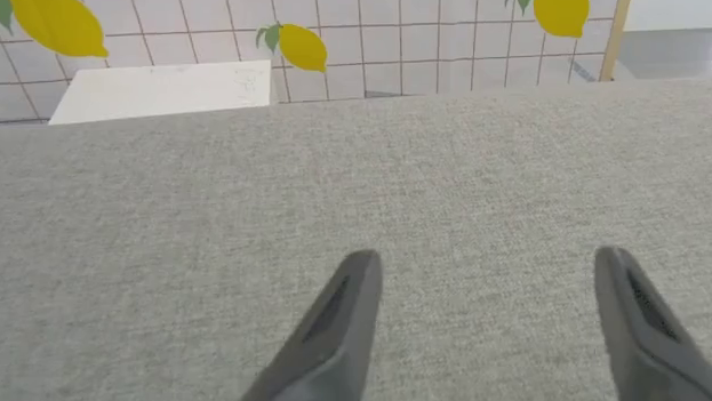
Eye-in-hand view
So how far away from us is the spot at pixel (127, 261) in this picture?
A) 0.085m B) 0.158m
B)
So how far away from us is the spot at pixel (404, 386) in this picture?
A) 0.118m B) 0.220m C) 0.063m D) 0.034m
A)
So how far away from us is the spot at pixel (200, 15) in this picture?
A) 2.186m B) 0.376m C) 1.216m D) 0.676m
D)
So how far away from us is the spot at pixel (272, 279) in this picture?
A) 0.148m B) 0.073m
A)
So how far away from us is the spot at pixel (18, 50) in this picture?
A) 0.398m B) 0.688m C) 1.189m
B)
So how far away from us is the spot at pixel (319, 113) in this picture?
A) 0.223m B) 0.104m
A)
